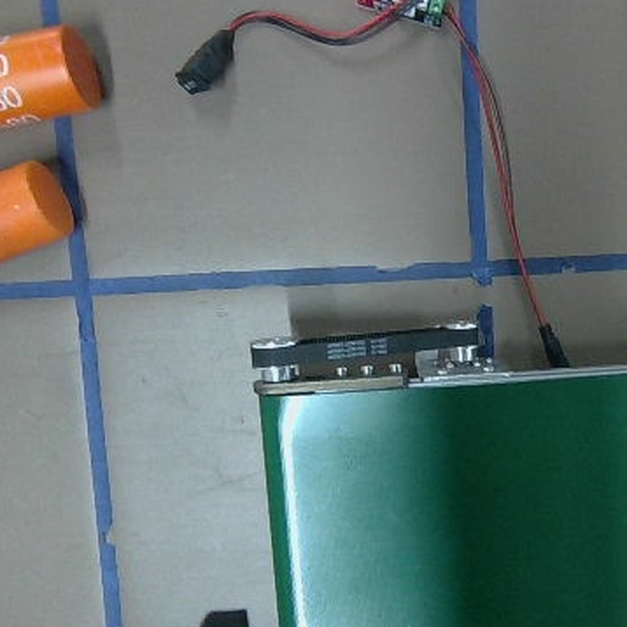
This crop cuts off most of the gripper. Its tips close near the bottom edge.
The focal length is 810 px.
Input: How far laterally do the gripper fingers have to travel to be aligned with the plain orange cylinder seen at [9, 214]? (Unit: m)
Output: Left: 0.24 m
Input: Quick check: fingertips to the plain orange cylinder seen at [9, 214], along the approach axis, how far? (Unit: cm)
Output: 29 cm
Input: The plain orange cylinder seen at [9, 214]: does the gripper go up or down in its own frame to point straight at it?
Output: Up
